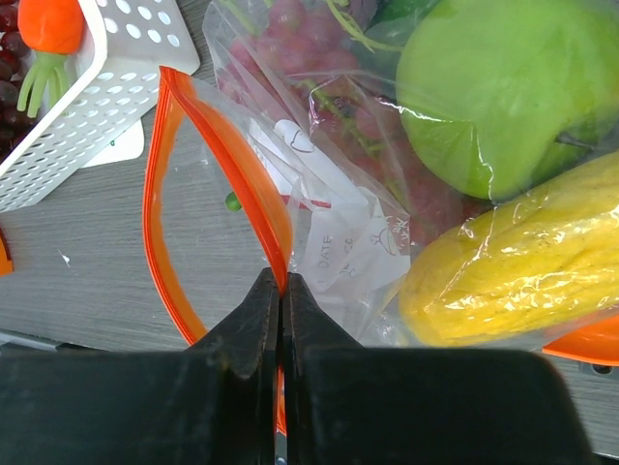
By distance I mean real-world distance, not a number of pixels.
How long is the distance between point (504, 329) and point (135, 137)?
0.938ft

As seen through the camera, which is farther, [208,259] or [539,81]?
[208,259]

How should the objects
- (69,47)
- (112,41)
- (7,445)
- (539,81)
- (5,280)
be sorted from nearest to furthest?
(7,445), (539,81), (112,41), (69,47), (5,280)

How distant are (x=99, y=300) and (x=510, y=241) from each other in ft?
1.260

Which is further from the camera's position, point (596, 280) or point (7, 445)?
point (596, 280)

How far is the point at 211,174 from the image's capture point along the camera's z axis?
0.297m

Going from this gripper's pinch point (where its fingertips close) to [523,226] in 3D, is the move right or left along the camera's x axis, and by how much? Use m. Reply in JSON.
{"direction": "right", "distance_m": 0.085}

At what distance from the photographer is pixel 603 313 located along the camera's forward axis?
15.8 cm

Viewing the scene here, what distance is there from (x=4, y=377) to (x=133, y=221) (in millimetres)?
343

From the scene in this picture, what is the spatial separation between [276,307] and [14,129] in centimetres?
36.2

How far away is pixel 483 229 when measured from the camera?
16.2 centimetres

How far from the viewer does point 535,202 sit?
149 mm

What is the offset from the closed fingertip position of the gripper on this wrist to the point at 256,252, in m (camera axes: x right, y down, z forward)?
(-0.027, -0.003, 0.146)

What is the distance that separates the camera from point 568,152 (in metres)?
0.147

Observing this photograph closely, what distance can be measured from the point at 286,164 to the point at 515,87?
85mm

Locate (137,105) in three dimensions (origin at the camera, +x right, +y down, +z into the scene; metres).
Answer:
(-0.118, -0.087, 0.281)

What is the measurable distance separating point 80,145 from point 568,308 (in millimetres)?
319

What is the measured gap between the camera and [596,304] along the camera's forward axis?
15.2 cm

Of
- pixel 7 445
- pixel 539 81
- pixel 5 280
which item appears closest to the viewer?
pixel 7 445

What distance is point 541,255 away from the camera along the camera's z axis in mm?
146

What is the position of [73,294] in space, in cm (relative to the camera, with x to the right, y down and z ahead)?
(-25.0, 6.6, 42.7)

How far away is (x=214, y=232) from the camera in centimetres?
30.8

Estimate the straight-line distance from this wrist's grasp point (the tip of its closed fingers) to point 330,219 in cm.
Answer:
3.2

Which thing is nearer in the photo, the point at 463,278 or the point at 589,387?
the point at 463,278

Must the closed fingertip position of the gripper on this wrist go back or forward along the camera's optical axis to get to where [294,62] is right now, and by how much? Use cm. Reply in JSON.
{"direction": "forward", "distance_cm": 3.2}

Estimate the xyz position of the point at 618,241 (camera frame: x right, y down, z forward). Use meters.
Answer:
(0.096, 0.003, 0.134)

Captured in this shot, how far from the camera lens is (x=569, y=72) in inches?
5.41
